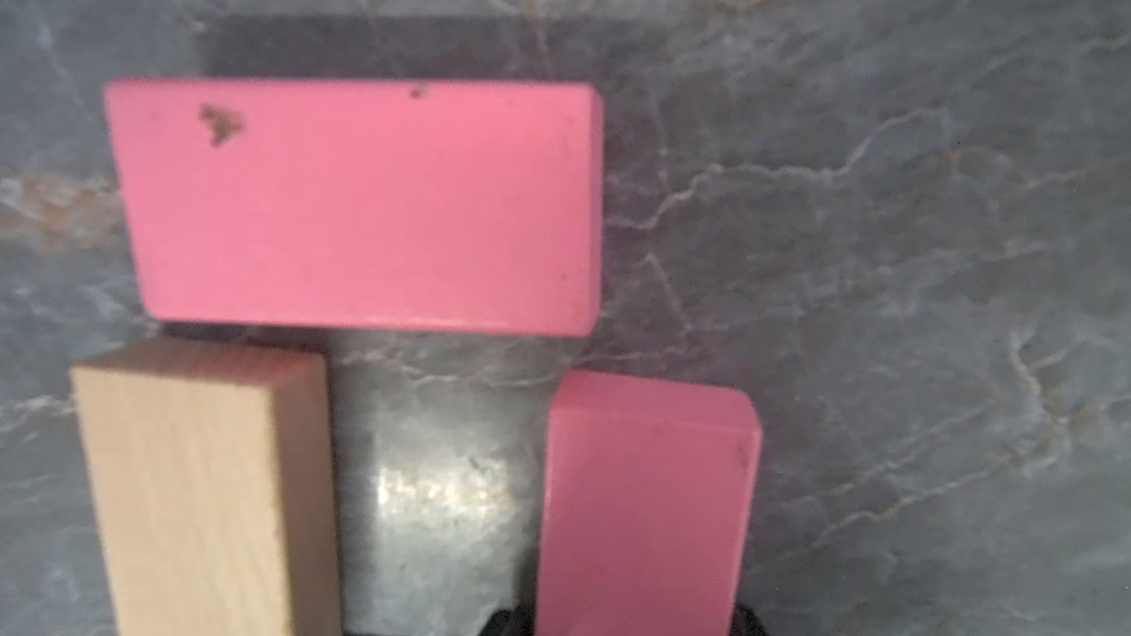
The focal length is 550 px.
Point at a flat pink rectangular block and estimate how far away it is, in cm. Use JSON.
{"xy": [647, 501], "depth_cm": 7.6}
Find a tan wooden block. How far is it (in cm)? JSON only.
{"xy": [204, 537], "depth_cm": 8.2}
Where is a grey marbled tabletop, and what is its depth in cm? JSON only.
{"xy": [1012, 367], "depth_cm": 8.3}
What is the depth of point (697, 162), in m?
0.078
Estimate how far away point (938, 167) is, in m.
0.076
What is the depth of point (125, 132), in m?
0.067
